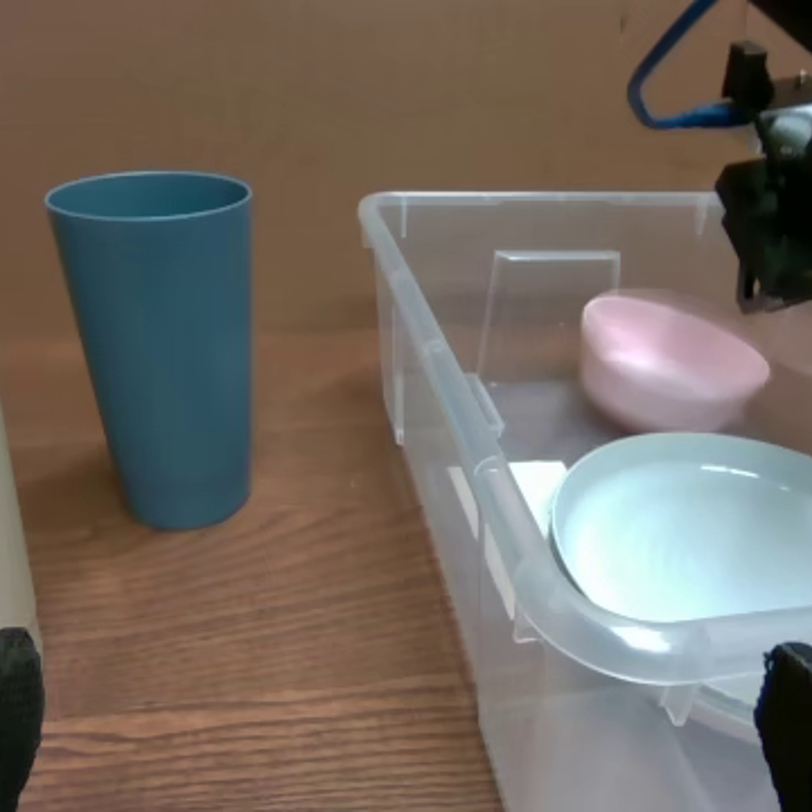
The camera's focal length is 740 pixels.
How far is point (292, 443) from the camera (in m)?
0.456
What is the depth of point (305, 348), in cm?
57.7
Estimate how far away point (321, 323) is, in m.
0.612
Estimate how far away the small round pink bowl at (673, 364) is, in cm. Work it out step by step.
Actual size ≈ 11.4 cm
Edges: (578, 360), (768, 360)
Apparent size = 768 - 578 = 190 px
Depth = focal length * actual size / apparent size = 740 * 11.4 / 190 = 44.4 cm
